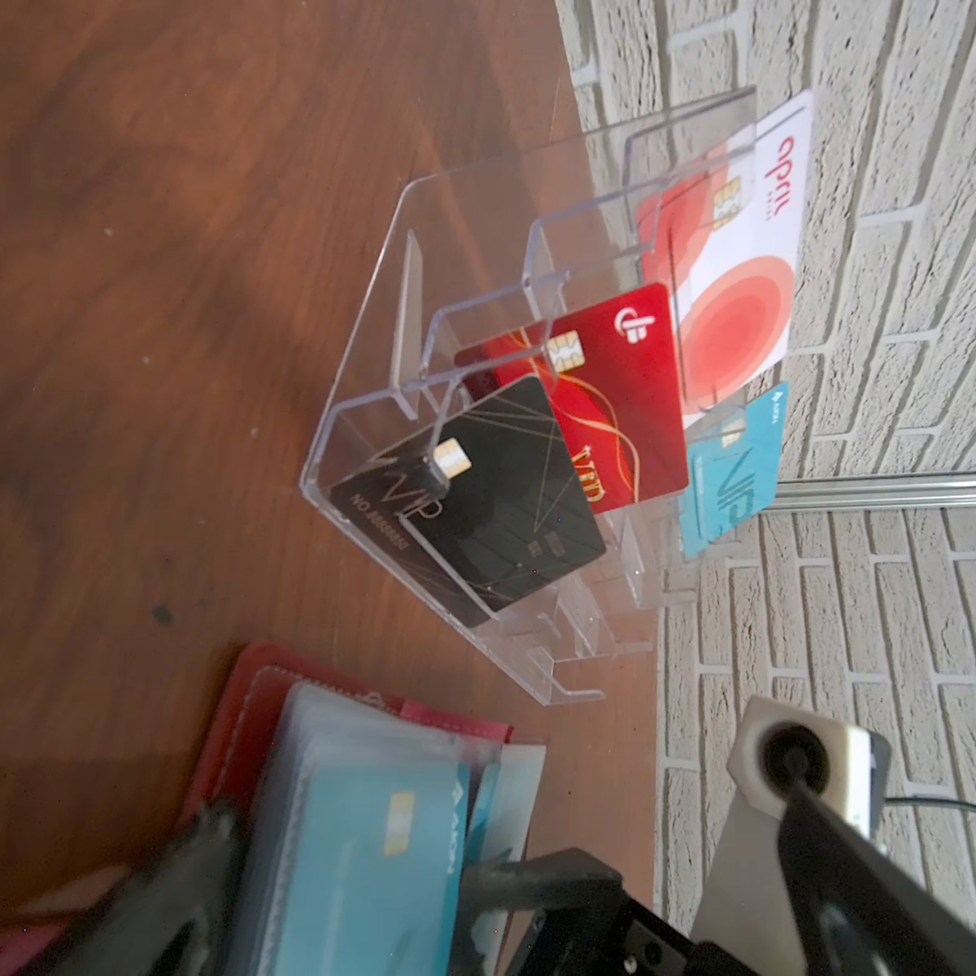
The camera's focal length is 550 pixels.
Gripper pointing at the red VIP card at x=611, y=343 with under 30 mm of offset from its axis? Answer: No
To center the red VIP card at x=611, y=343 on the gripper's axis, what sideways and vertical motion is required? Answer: Right by 27 mm / up by 60 mm
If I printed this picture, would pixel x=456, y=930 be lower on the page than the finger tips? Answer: Yes
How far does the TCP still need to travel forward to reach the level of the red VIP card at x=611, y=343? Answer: 80 mm
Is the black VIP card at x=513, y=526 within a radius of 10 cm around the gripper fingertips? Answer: Yes
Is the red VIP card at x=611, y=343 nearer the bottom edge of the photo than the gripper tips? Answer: No
